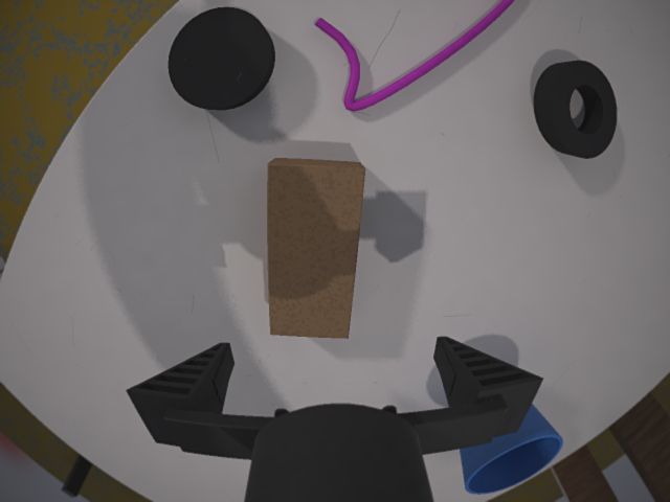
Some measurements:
[request] What's the range from the camera to the cap at pixel 221,59 in mm?
[reply] 139
[request] The cup at pixel 513,460 further away than the box at pixel 312,245? Reply YES or NO.
[reply] YES
[request] Is the spot at 401,310 set back farther from the camera than the spot at 295,260? Reply YES or NO.
[reply] YES
[request] How far into the scene is the spot at 320,258, counting from the camera in mm?
[reply] 171
[request] From this vantage point, how far off is the spot at 578,55 in mm?
[reply] 147
[request] Going by depth from the camera, is the spot at 551,228 the nearer one relative to the spot at 476,24? Reply YES or NO.
[reply] NO
[request] Find the distance between the spot at 57,377 and the camera. In mm, please.
[reply] 248
